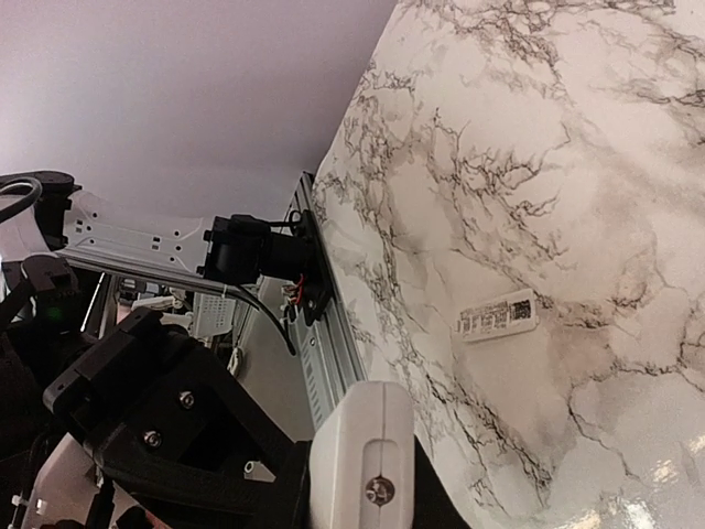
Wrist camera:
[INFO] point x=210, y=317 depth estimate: 1.005 m
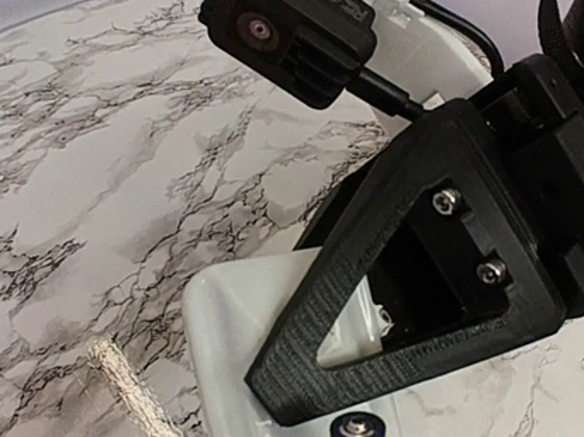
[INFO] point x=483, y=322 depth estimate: 0.105 m
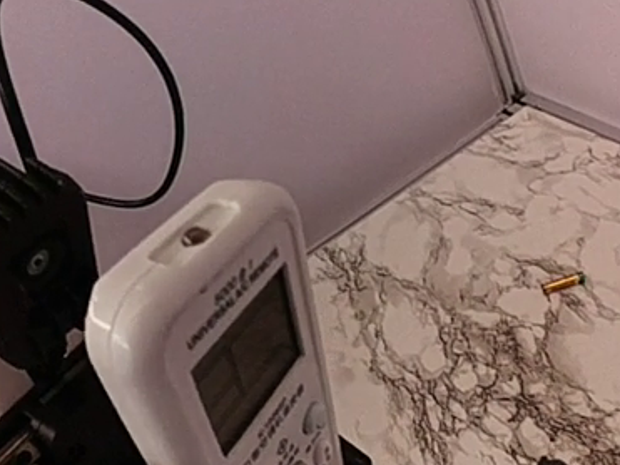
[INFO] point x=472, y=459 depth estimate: 0.438 m
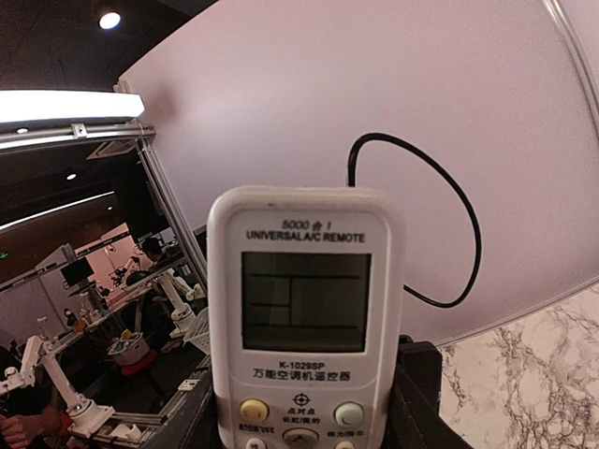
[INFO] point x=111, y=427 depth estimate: 0.743 m
